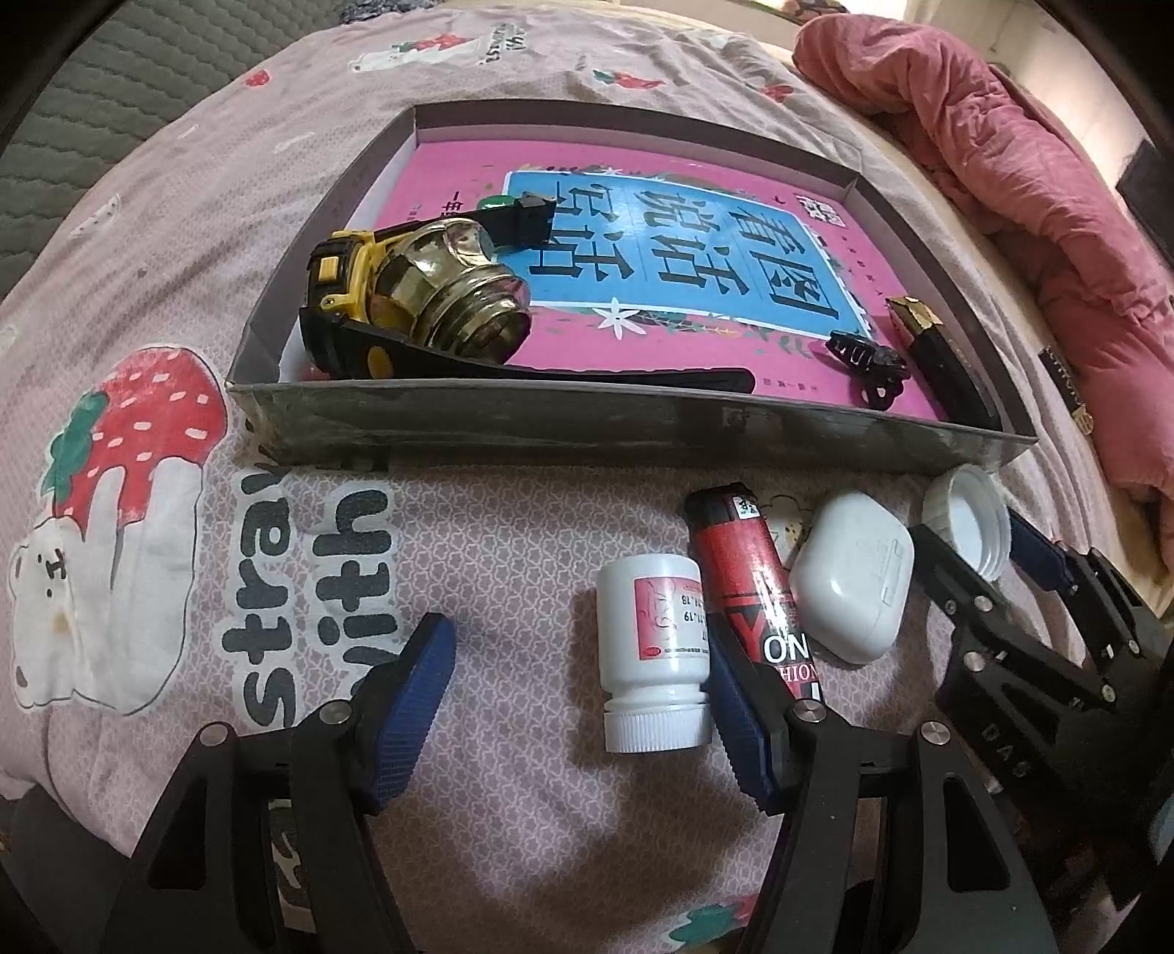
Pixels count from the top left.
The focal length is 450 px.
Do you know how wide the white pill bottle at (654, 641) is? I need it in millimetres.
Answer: 26
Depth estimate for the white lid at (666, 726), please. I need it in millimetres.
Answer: 91
